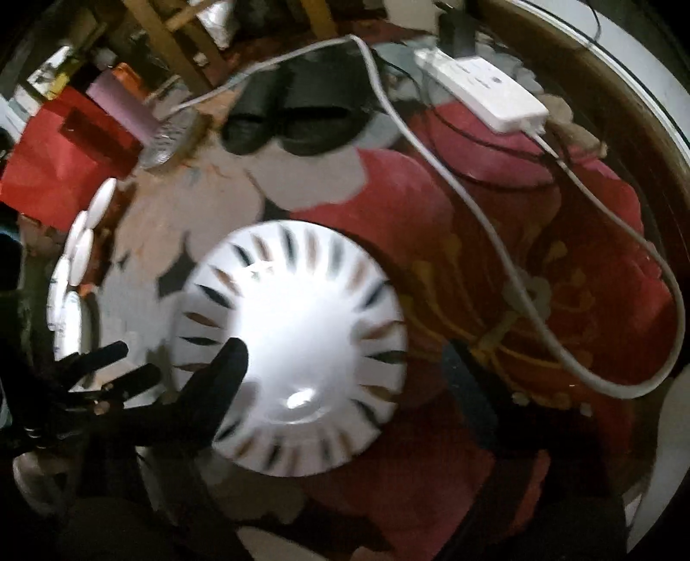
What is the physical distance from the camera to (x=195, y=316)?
0.708 ft

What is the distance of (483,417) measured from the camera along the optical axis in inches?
2.64

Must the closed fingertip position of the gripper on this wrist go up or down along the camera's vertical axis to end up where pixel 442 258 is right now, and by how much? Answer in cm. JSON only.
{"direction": "up", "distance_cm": 4.9}

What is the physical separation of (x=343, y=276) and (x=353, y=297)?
0.02m

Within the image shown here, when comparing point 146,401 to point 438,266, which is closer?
point 438,266

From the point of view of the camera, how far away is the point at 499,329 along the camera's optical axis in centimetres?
16.9

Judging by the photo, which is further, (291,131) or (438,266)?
(291,131)

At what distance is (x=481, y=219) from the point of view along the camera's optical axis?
0.19 m

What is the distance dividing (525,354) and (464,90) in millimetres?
274

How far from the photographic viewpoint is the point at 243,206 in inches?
10.61

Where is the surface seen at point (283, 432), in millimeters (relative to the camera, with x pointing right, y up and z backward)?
(-43, -119, -172)

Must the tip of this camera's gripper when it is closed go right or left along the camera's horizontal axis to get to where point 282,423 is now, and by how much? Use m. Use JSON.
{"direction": "left", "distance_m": 0.046}

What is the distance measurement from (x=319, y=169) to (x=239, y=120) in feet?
0.57

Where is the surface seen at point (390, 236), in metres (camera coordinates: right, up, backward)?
(0.041, 0.032, -0.215)

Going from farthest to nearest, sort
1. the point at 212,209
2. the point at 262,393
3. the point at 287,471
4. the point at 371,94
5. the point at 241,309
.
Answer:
1. the point at 212,209
2. the point at 371,94
3. the point at 241,309
4. the point at 262,393
5. the point at 287,471

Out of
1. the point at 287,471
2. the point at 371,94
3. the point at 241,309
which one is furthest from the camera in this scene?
the point at 371,94

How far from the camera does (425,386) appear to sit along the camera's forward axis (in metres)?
0.17

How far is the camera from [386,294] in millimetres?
171

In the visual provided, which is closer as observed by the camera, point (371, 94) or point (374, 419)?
point (374, 419)

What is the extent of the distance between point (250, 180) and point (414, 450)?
1.020 ft

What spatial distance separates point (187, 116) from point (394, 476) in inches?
21.60

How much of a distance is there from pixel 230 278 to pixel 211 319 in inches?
1.70

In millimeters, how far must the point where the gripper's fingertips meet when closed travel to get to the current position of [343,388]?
67

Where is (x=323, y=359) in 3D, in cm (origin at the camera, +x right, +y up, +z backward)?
(-1.4, -6.5, -19.5)

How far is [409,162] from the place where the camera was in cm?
23.4

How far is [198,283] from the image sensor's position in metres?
0.22

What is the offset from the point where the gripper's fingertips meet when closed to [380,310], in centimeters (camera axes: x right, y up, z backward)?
(2.5, 1.3, -4.6)
